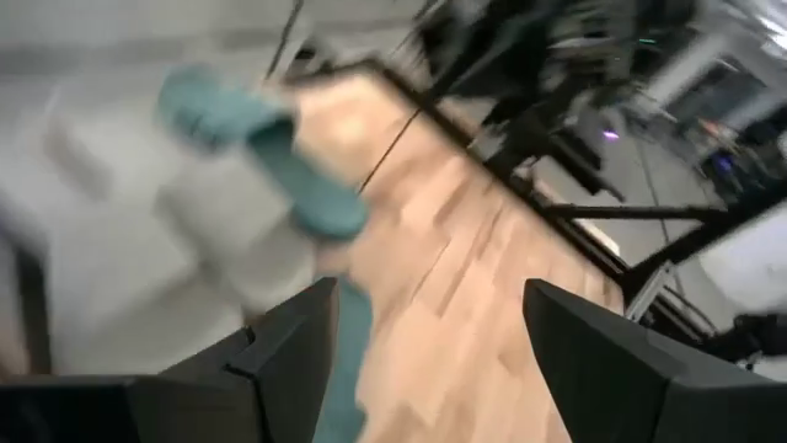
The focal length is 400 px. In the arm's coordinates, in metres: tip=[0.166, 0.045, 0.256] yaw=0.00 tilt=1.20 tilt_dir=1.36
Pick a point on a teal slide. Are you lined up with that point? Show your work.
Teal slide: at (264, 153)
Where the gripper would land if lowered vertically: below the picture
Gap right in the picture: about -0.062 m
Gap up in the picture: about 0.284 m
Picture right, in the arm's axes = (cos(yaw), sin(yaw)) = (cos(0.00), sin(0.00)) = (1.000, 0.000)
Picture up, in the arm's axes = (-sin(yaw), cos(yaw)) = (0.000, 1.000)
Move = gap right * picture right + gap up * picture up = -0.062 * (1.000, 0.000) + 0.284 * (0.000, 1.000) = (-0.062, 0.284) m
Target = tip + move = (0.166, 0.045) + (-0.062, 0.284) = (0.104, 0.329) m
Length of the move = sqrt((-0.062)^2 + 0.284^2) = 0.291 m
Lined up (within 0.02 m)? 0.291 >= 0.02, so no
